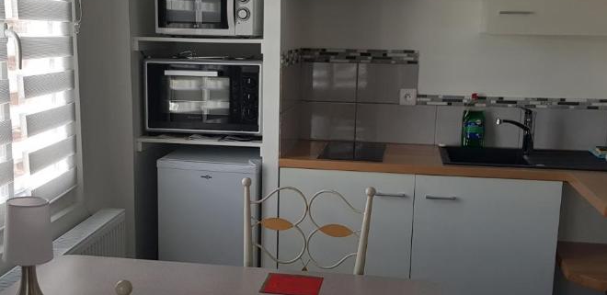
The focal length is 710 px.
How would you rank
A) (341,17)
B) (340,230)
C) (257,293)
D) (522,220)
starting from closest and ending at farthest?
(257,293), (340,230), (522,220), (341,17)

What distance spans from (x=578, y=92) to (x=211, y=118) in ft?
6.06

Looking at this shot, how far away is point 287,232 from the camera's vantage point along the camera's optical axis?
10.9 feet

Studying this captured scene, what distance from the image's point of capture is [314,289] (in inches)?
82.4

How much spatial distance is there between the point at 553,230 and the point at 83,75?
214 centimetres

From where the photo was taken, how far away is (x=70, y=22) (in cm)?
286

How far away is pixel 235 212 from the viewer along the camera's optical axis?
10.8 ft

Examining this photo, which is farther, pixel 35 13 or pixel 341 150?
pixel 341 150

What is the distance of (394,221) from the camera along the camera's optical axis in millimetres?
3262

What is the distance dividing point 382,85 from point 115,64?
4.54 ft

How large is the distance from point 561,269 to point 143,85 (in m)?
2.10

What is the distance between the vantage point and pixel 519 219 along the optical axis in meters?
3.19

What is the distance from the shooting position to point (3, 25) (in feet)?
7.72

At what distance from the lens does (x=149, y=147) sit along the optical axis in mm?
3541

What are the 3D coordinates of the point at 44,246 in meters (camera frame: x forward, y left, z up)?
(1.88, 0.69, -0.27)

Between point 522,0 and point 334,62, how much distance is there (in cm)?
100

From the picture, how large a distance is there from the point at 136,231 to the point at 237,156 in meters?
0.61

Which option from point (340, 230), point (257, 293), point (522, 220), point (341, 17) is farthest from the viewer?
point (341, 17)

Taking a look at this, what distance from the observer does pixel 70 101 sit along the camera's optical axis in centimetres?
290

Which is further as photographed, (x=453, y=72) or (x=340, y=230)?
(x=453, y=72)

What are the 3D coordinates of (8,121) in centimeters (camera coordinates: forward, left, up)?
(238, 99, 9)

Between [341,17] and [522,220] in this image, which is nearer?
[522,220]

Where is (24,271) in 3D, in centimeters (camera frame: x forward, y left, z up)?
(188, 75, -33)
